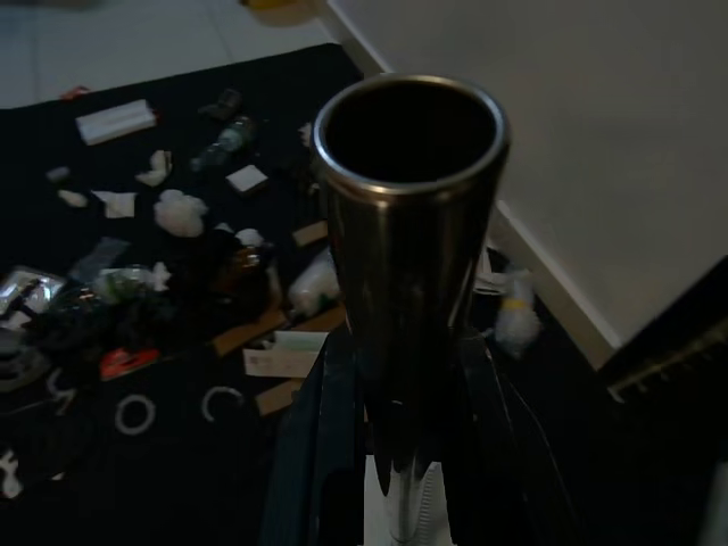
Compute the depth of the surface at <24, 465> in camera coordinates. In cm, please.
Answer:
Its depth is about 69.5cm.
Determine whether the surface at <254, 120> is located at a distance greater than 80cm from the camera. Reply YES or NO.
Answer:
YES
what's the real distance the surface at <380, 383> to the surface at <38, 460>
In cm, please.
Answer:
84.8cm or so.
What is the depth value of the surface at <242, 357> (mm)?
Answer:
I'd say 797mm.
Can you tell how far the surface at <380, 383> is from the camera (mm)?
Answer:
Depth: 72mm.
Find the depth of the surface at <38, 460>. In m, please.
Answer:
0.699m or so.
